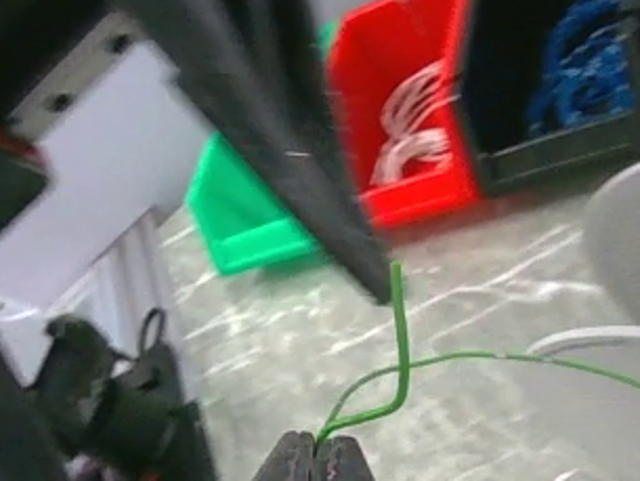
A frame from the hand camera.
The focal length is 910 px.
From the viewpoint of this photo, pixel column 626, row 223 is 318 millimetres away.
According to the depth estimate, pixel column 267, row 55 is 183 millimetres from the camera.
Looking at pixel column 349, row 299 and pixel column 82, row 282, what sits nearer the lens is pixel column 349, row 299.
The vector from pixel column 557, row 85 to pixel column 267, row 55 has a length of 466 millimetres.
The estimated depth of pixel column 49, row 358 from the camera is 600 millimetres.
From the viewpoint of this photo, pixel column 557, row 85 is 612 millimetres away.
